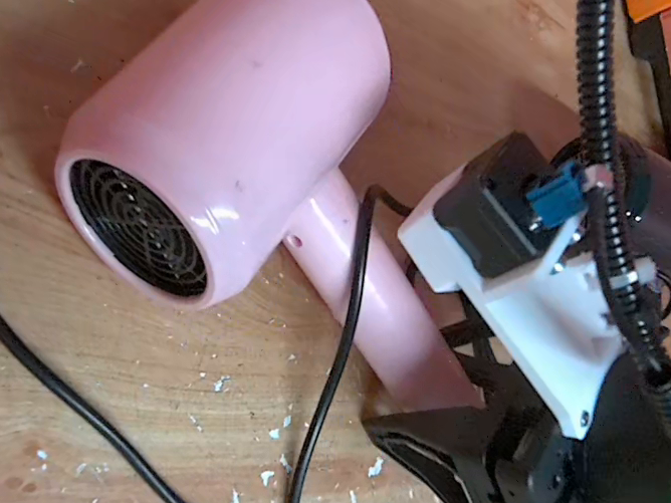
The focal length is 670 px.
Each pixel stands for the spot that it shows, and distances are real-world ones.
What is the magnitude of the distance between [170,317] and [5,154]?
0.077 meters

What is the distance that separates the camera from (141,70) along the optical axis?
0.697 ft

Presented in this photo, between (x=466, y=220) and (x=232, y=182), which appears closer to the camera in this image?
(x=232, y=182)

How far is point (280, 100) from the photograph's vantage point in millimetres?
224

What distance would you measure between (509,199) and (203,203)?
9.7 centimetres

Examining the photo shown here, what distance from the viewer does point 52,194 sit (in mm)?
233

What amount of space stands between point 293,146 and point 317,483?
14.0 cm

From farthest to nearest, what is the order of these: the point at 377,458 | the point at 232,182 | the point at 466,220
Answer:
the point at 377,458 → the point at 466,220 → the point at 232,182

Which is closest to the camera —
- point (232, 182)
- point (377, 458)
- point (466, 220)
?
point (232, 182)

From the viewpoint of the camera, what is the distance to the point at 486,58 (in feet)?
1.450

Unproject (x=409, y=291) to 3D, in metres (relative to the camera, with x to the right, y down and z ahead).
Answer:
(0.031, 0.017, 0.286)

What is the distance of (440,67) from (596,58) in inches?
9.55

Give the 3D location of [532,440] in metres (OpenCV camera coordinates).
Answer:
(0.071, 0.064, 0.241)

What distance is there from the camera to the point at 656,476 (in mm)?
220

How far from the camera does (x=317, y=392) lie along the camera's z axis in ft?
0.971

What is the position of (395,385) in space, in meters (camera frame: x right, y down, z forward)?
(0.026, 0.055, 0.291)

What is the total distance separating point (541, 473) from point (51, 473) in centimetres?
16.8

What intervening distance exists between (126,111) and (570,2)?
43.3 cm

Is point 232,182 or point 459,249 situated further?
point 459,249

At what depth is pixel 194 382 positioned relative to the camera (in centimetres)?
25.5

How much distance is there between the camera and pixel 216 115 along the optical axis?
0.209 m

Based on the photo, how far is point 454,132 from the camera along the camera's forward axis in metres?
0.404

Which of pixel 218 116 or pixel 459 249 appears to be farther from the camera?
pixel 459 249
